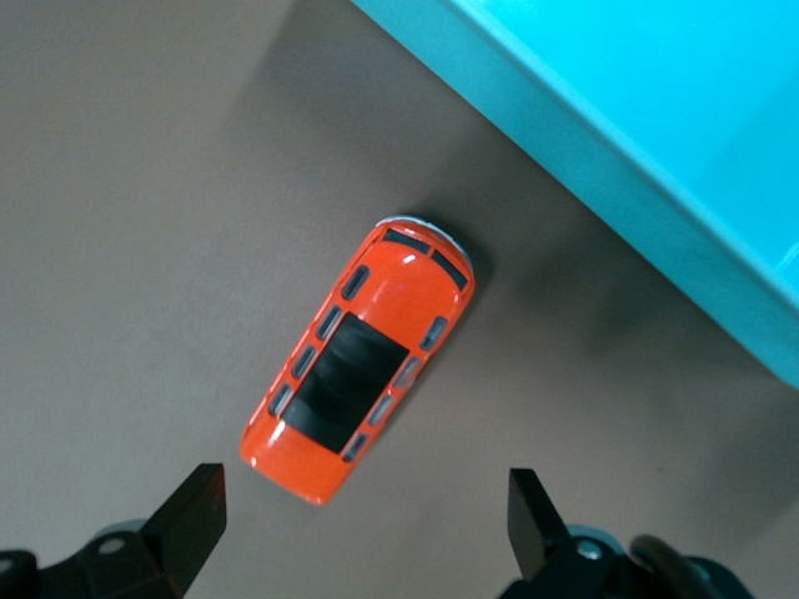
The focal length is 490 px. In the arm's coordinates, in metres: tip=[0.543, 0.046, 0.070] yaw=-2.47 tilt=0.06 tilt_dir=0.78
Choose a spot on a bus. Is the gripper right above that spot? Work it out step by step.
Bus: at (361, 361)
Spot straight below the gripper: (378, 443)
Gap right in the picture ≈ -0.005 m
Gap up in the picture ≈ 0.036 m
Picture right, in the arm's axes = (cos(yaw), sin(yaw)) = (cos(-2.47), sin(-2.47)) = (-0.783, -0.622)
Picture up, in the arm's axes = (-sin(yaw), cos(yaw)) = (0.622, -0.783)
Move = gap right × picture right + gap up × picture up = -0.005 × (-0.783, -0.622) + 0.036 × (0.622, -0.783) = (0.026, -0.025) m
New position = tip + move = (0.543, 0.046) + (0.026, -0.025) = (0.569, 0.021) m
Length of the move = √(0.026² + (-0.025)²) = 0.036 m
Lined up (within 0.02 m)? 0.036 ≥ 0.02, so no
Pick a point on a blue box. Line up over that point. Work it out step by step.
Blue box: at (624, 164)
Spot straight below the gripper: (378, 443)
Gap right in the picture ≈ 0.072 m
Gap up in the picture ≈ 0.099 m
Picture right, in the arm's axes = (cos(yaw), sin(yaw)) = (cos(-2.47), sin(-2.47)) = (-0.783, -0.622)
Picture up, in the arm's axes = (-sin(yaw), cos(yaw)) = (0.622, -0.783)
Move = gap right × picture right + gap up × picture up = 0.072 × (-0.783, -0.622) + 0.099 × (0.622, -0.783) = (0.005, -0.122) m
New position = tip + move = (0.543, 0.046) + (0.005, -0.122) = (0.548, -0.076) m
Length of the move = √(0.005² + (-0.122)²) = 0.122 m
Lined up before the move (within 0.02 m)? 0.122 ≥ 0.02, so no
